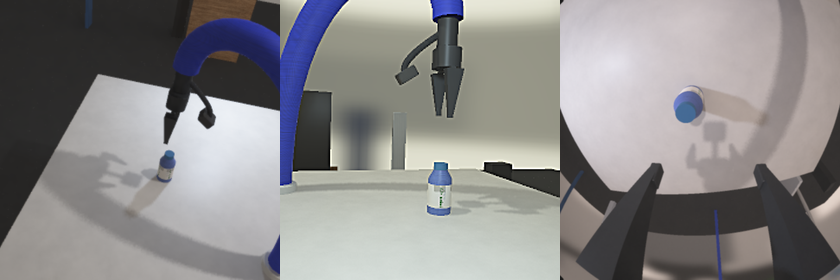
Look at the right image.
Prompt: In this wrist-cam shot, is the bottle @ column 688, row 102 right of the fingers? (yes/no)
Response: no

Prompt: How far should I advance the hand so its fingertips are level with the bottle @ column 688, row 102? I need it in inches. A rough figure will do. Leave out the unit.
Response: 4

